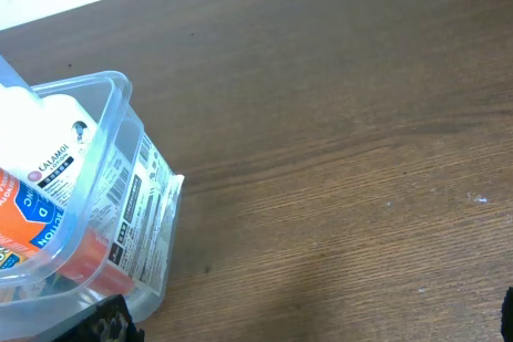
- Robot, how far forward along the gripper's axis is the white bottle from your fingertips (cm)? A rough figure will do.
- Around 12cm forward.
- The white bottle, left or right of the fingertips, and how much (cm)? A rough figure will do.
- Close to 15cm left.
